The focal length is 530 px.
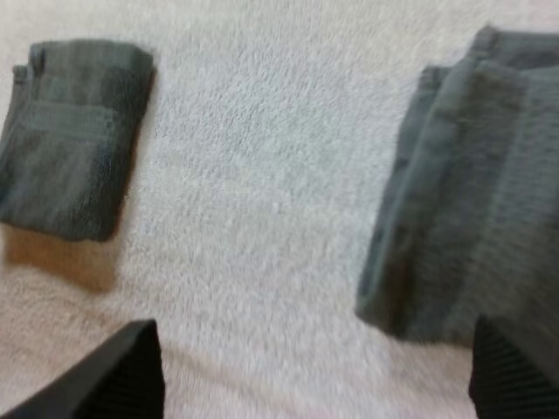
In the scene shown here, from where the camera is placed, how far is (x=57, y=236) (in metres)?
0.379

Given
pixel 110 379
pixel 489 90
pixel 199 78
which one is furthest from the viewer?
pixel 199 78

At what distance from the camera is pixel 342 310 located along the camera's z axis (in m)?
0.287

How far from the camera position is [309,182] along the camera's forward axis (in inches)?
11.87

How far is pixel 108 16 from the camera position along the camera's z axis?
1.315 feet

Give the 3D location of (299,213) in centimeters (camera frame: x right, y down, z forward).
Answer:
(0.8, -0.2, 30.3)

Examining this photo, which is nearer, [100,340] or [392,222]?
[392,222]

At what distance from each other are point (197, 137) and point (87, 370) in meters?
0.270

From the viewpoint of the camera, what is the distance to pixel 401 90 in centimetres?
27.7

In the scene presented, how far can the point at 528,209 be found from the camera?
24.2 cm

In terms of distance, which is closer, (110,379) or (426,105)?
(110,379)

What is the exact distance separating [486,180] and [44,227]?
299 mm

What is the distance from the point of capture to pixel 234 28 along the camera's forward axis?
1.102ft

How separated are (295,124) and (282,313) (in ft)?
0.360

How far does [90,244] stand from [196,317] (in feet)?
0.363

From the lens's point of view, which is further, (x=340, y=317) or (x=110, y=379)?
(x=340, y=317)

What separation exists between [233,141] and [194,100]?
0.146ft

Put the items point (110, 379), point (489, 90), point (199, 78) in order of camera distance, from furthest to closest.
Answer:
1. point (199, 78)
2. point (489, 90)
3. point (110, 379)

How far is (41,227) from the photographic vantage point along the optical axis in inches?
15.14

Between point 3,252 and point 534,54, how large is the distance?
16.16 inches

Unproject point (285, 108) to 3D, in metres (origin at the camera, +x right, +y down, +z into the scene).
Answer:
(0.000, -0.064, 0.312)

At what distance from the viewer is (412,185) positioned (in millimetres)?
267

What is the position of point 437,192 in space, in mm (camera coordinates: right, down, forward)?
(74, -12, 261)
